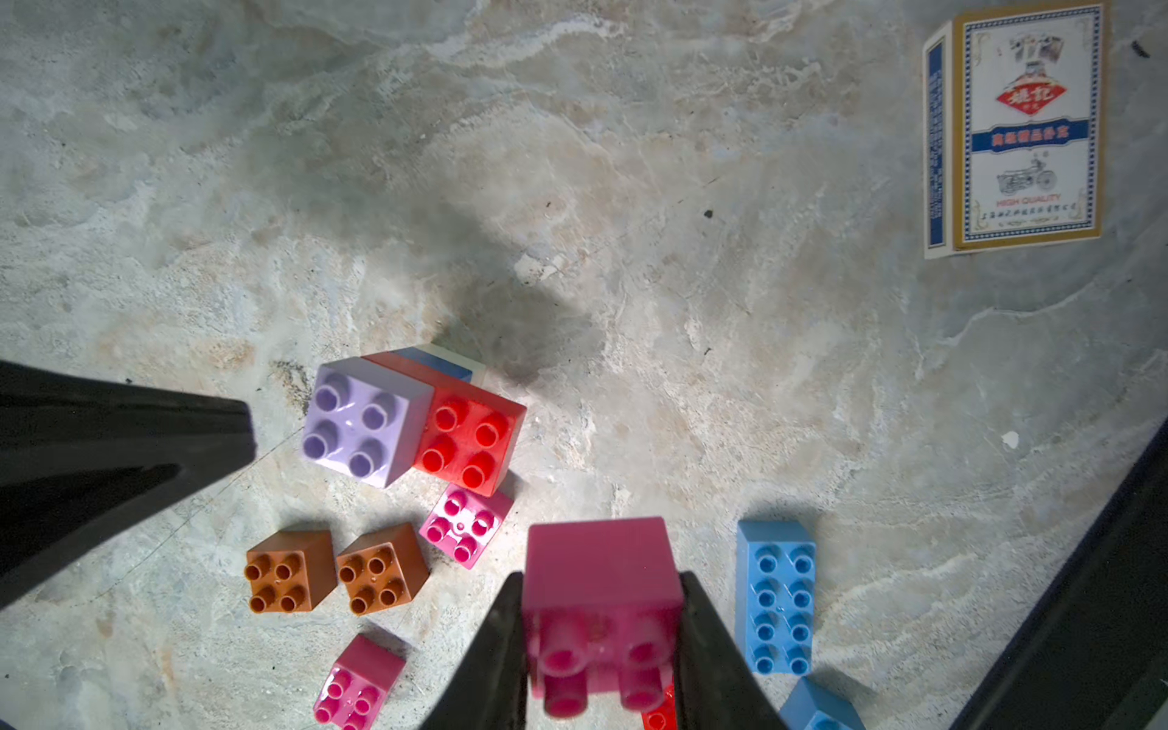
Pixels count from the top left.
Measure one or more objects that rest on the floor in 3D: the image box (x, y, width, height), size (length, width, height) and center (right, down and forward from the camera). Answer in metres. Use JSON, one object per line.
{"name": "brown toy brick", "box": [337, 523, 92, 92], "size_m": [0.034, 0.033, 0.024], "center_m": [-0.103, 0.097, 0.215]}
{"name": "brown toy brick", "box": [245, 530, 91, 83], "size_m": [0.034, 0.033, 0.023], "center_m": [-0.151, 0.098, 0.220]}

